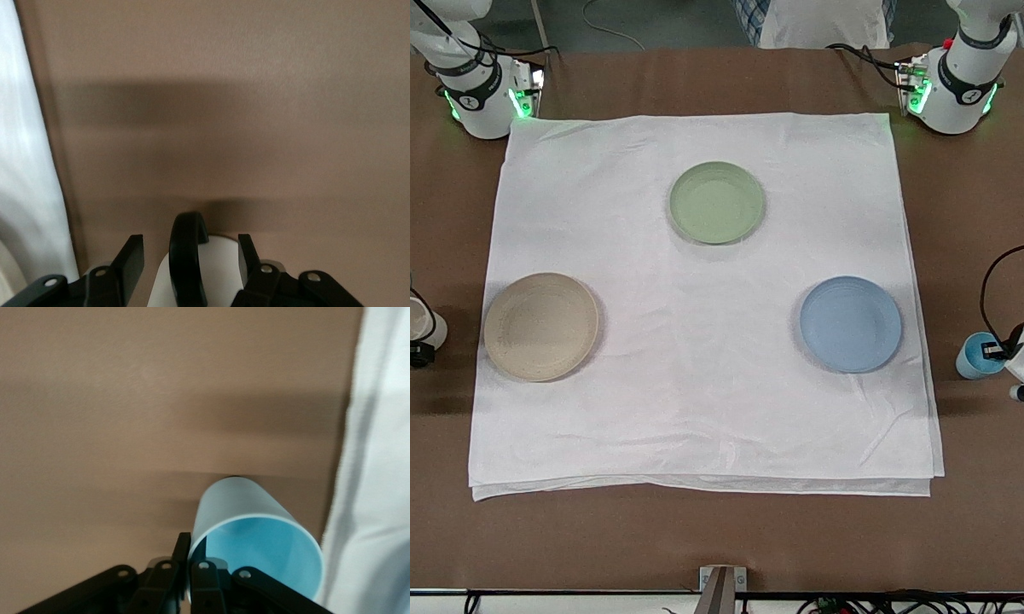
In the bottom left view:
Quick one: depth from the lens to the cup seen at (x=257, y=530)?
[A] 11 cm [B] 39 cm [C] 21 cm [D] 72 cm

[C] 21 cm

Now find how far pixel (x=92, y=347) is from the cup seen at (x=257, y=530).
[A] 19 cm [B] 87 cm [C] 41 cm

[A] 19 cm

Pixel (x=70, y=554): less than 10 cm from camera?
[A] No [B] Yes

[A] No

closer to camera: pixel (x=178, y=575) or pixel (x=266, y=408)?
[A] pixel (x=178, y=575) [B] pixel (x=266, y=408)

[A] pixel (x=178, y=575)

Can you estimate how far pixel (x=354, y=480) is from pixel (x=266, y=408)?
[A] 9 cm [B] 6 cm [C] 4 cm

[A] 9 cm

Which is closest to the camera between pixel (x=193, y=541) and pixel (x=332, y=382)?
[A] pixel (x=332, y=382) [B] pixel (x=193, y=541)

[B] pixel (x=193, y=541)

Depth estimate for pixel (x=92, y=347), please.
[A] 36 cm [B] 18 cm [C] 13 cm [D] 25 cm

[B] 18 cm

